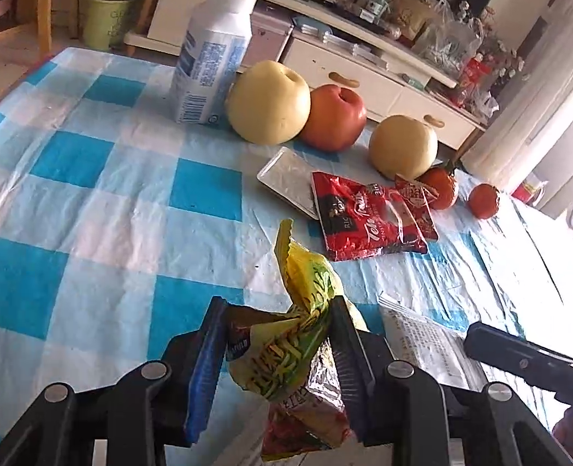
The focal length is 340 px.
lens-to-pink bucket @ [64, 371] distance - can't see any pink bucket
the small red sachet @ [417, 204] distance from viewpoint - 330 mm
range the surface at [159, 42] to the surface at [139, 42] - 86 mm
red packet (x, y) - [362, 216]
